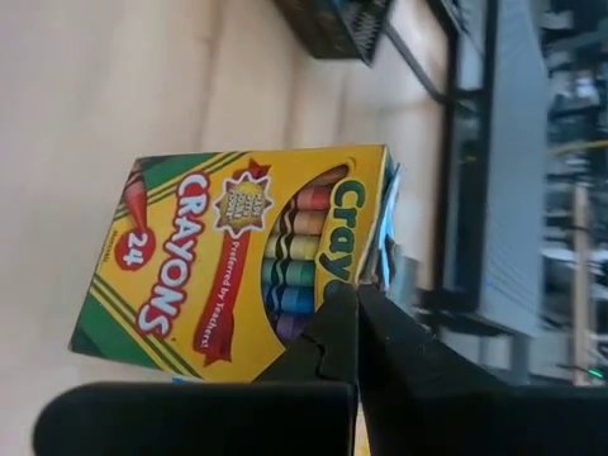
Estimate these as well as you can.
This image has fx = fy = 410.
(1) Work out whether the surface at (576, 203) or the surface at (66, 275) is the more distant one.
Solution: the surface at (576, 203)
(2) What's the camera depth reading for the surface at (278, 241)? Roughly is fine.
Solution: 12 cm
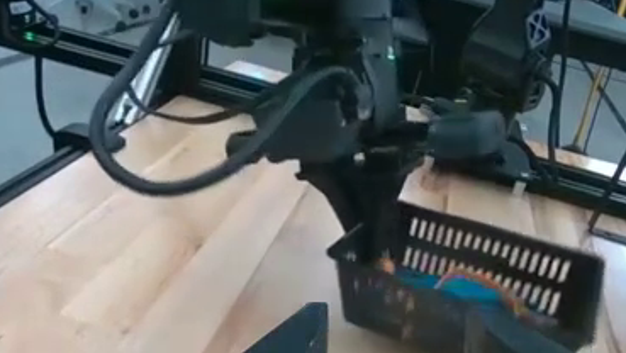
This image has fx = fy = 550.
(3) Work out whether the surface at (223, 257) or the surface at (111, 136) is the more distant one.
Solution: the surface at (111, 136)
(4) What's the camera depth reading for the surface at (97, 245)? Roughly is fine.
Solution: 41 cm
